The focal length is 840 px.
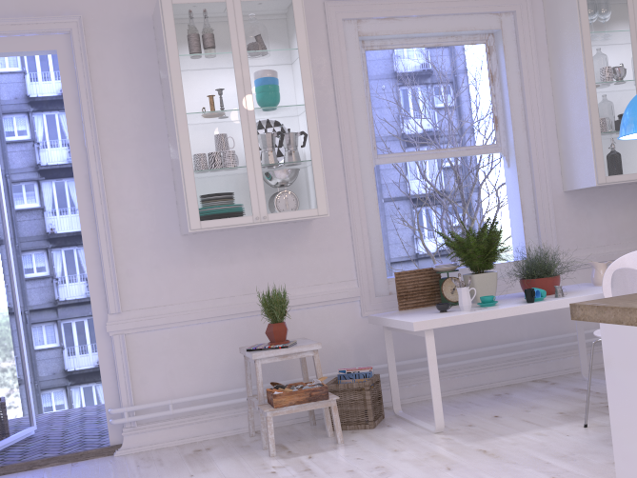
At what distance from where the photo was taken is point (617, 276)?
3.41 meters

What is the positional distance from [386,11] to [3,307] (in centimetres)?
317

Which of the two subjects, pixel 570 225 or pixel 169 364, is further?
pixel 570 225

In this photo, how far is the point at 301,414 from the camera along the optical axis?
5213 millimetres

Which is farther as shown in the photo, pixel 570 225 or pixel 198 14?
pixel 570 225

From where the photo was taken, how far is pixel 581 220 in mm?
5824

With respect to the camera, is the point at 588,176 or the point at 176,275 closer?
the point at 176,275

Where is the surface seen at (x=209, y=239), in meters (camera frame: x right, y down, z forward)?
(-0.66, 0.00, 5.13)

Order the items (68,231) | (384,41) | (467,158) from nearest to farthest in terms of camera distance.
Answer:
1. (384,41)
2. (68,231)
3. (467,158)

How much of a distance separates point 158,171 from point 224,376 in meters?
1.30

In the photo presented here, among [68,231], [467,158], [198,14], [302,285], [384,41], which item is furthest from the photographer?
[467,158]

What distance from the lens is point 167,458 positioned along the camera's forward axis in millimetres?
4664

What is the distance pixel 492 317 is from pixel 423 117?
5.68 feet

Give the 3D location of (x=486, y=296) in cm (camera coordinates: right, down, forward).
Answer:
(95, 33, 478)

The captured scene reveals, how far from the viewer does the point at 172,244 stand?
5073 mm

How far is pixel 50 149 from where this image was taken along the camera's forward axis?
8115mm

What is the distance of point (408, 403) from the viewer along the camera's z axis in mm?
5352

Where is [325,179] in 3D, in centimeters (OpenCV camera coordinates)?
(4, -34, 494)

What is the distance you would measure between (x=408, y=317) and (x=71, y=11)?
2.61m

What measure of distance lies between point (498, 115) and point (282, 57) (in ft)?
5.68

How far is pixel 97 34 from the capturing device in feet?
16.4

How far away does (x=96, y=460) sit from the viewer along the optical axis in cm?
483

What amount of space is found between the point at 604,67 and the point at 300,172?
2.14 meters
